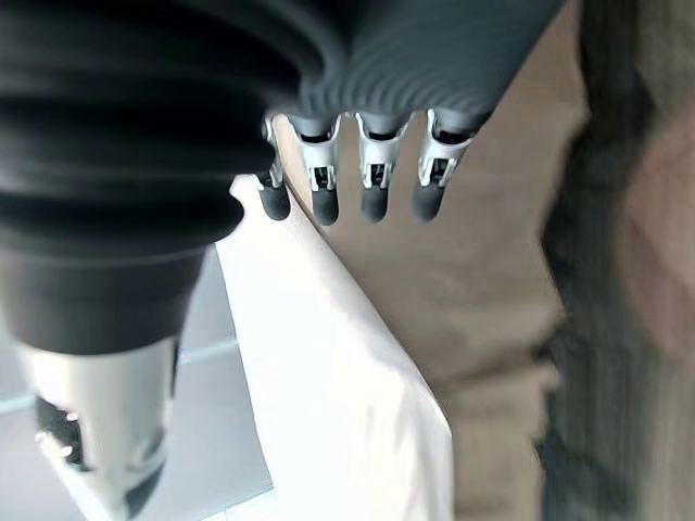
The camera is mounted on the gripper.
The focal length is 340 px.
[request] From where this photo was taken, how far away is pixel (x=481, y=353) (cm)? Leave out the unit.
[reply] 48.8
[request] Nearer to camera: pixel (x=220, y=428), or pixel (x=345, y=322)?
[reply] pixel (x=345, y=322)
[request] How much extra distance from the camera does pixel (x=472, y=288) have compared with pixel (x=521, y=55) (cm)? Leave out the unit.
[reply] 38.5
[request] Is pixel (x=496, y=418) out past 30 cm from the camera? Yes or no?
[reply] Yes
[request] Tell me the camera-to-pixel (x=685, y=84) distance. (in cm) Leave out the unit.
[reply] 42.4
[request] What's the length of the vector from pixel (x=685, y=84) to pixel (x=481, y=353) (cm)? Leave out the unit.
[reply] 43.1
